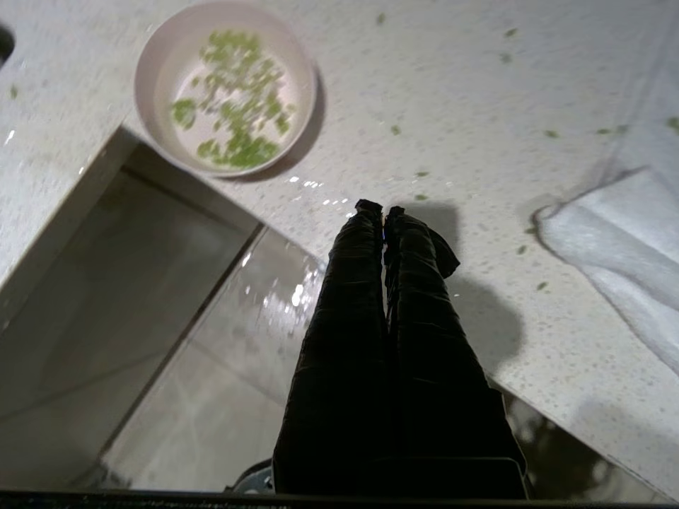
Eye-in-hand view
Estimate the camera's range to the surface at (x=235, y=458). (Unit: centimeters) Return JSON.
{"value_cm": 124.3}
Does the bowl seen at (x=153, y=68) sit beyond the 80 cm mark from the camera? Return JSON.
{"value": false}
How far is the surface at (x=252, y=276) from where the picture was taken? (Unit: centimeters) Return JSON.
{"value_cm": 123.9}
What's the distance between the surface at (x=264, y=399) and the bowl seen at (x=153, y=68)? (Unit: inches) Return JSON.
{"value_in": 42.3}
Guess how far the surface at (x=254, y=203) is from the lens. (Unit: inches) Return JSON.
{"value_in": 13.5}
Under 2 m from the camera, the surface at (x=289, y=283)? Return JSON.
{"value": true}
